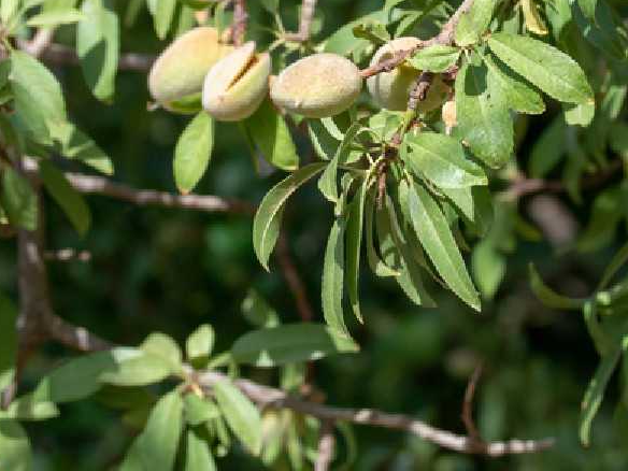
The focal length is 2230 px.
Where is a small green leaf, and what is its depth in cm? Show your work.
Location: (193, 152)
Endpoints: (181, 191), (204, 112)
Size in pixels = sqrt((204 - 181)**2 + (191 - 112)**2) = 82 px
True size ~ 3.1 cm
Distance = focal length * true size / size in pixels = 2230 * 3.1 / 82 = 84.3 cm
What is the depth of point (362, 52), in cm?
76.4
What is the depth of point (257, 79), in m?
0.78
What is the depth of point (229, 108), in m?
0.78
